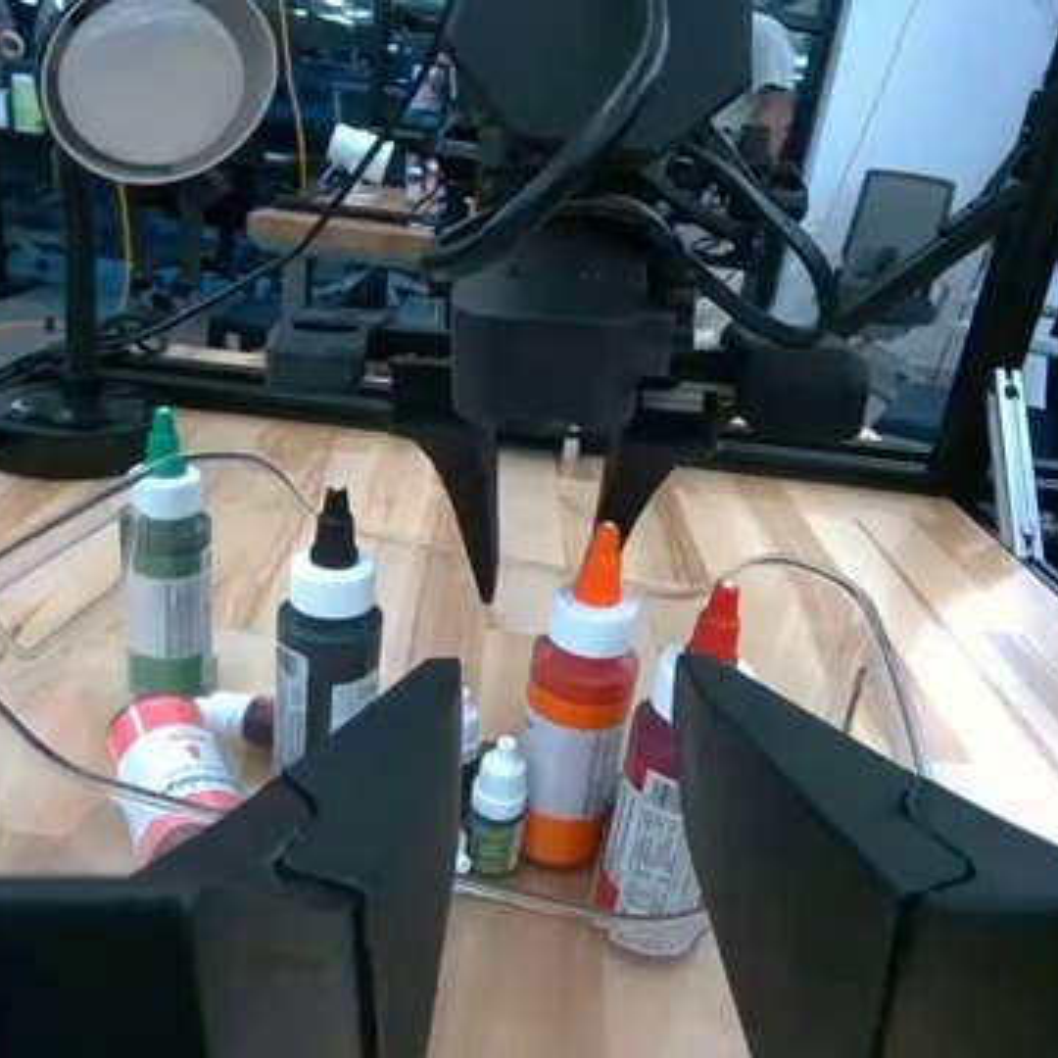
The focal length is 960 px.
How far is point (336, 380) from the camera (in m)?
0.299
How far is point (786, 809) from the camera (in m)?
0.075
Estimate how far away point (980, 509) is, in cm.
77.7
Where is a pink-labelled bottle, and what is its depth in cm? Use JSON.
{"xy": [174, 771], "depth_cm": 30.0}
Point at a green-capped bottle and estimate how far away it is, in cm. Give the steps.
Pixel: (163, 559)
Edge pixels: (125, 553), (210, 551)
Size in pixels = sqrt((210 - 125)^2 + (553 - 551)^2) = 85 px
Physical size ≈ 3.2 cm
Distance = focal length * physical size / size in pixels = 960 * 3.2 / 85 = 36.1 cm
